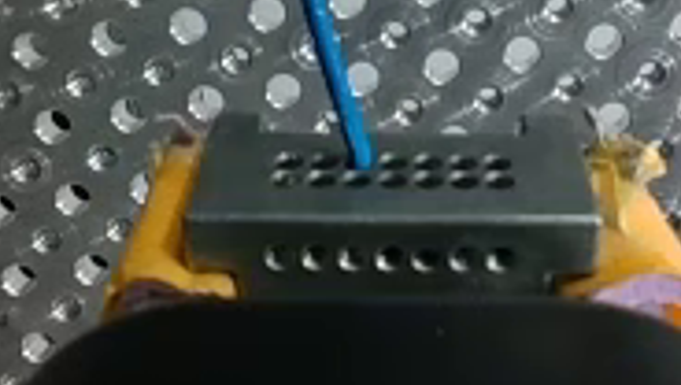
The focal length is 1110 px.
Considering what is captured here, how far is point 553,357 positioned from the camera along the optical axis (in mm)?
82

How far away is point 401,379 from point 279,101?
202 mm

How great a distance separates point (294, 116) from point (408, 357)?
201 mm

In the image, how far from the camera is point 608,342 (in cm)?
8.3

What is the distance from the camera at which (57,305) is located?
307 mm

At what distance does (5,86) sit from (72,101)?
18mm

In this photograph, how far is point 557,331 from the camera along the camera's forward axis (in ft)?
0.277

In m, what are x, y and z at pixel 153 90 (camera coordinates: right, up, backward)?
(-0.047, 0.026, -0.280)

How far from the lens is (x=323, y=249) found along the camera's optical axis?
12.0 cm

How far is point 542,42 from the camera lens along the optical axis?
0.877 feet

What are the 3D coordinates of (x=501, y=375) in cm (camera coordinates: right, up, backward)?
(1.2, -1.3, -8.1)

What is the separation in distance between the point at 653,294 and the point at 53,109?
20.2cm

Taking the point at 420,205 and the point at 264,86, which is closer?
the point at 420,205

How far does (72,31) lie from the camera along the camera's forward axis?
0.908 feet

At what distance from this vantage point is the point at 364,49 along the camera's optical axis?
27.2 centimetres

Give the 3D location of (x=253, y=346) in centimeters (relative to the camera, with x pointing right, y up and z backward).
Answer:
(-0.6, -1.1, -8.4)

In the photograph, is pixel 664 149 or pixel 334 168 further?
pixel 664 149

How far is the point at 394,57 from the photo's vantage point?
272 millimetres
